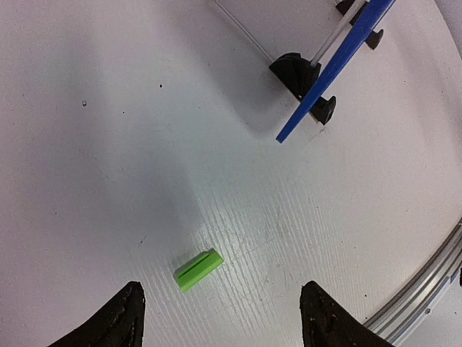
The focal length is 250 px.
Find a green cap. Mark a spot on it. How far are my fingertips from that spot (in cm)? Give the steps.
Where the fingertips would meet: at (225, 293), depth ≈ 9.4 cm
Green cap: at (198, 268), depth ≈ 18.3 cm
Forward = object depth - fingertip depth = 18.3 - 9.4 = 8.9 cm
Right of the fingertips ≈ -2.1 cm
Down from the fingertips ≈ 2.7 cm
Distance = √(forward² + right² + down²) = √(8.9² + (-2.1)² + 2.7²) = 9.5 cm
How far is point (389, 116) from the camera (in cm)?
25.7
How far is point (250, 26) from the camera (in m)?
0.21
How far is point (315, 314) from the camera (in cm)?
7.6
